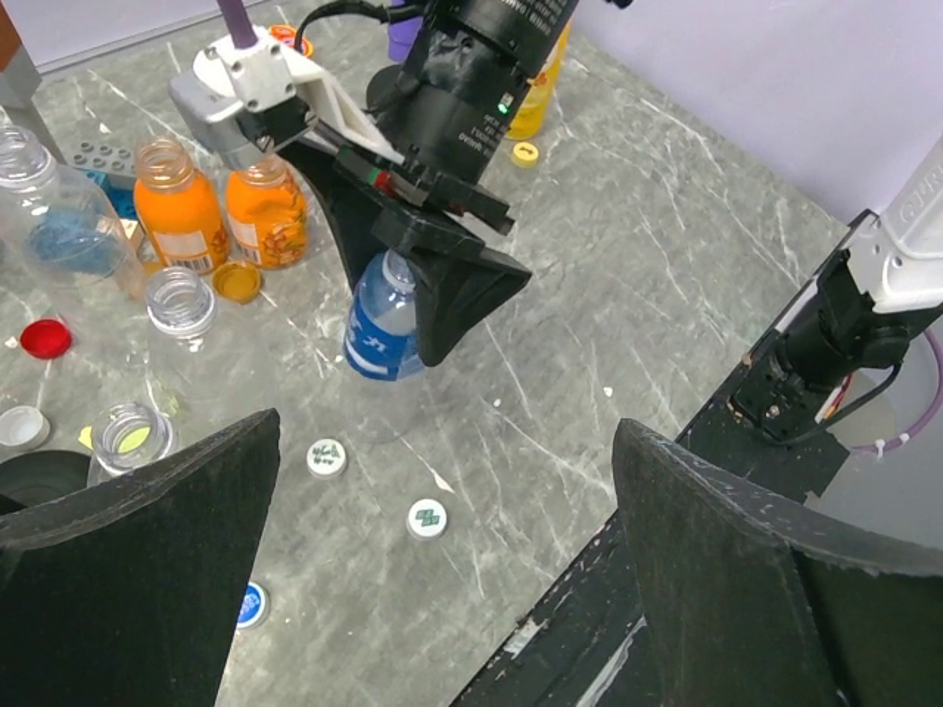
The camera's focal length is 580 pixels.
(1) If the image centre were the origin and the x-axis pointed left, would the yellow cap near (237, 280)'s x value be negative or positive?
Solution: positive
(2) Suppose the wrist-camera picture is spun 180 degrees. Of the blue-labelled bottle near (380, 339) or the white cap near (428, 519), which ends up closer to the image's top?
Solution: the white cap
(3) Right or left: which direction should I push the yellow cap near (237, 280) to close its gap with the photo's centre line?
Solution: right
(4) If you swept your eyes down from the top edge of the picture, which of the blue-labelled bottle near (380, 339) or the white cap near (428, 519) would you come to first?
Solution: the blue-labelled bottle
